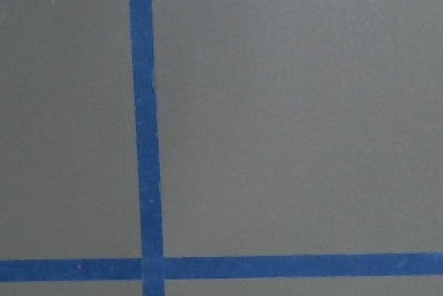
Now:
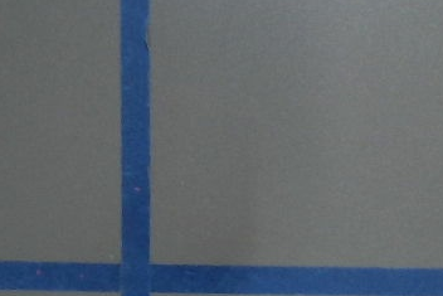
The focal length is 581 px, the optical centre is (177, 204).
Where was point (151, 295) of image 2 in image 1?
[165, 281]
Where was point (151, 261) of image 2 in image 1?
[165, 255]
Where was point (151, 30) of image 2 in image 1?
[157, 78]
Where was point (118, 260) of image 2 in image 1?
[139, 255]
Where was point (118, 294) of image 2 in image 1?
[141, 281]
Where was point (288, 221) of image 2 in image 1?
[269, 220]
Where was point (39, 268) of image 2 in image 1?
[79, 264]
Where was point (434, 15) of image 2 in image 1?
[378, 55]
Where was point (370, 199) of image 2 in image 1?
[332, 201]
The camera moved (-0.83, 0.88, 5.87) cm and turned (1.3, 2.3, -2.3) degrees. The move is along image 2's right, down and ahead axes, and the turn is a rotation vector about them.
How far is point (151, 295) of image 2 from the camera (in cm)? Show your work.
Match in image 1: (165, 281)
Lens distortion: small
Without the rotation = (165, 281) rotated by (-1.3, -2.3, 2.3) degrees = (138, 294)
Disparity in x = 138 - 151 = -13 px
Pixels from centre = 138 - 177 = -39 px
Depth = (focal length × move right - pixels from centre × move ahead) / disparity = (581 × (-0.83) - (-39) × 5.87) / (-13) = (-482.23 - (-228.93)) / (-13) = -253.3 / (-13) = 19.5 cm
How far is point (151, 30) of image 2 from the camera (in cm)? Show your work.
Match in image 1: (157, 78)
Lens distortion: small
Without the rotation = (157, 78) rotated by (-1.3, -2.3, 2.3) degrees = (139, 90)
Disparity in y = 90 - 30 = 60 px
Pixels from centre = 90 - 204 = -114 px
Depth = (focal length × move down - pixels from centre × move ahead) / disparity = (581 × 0.88 - (-114) × 5.87) / 60 = (511.28 - (-669.18)) / 60 = 1180.46 / 60 = 19.7 cm
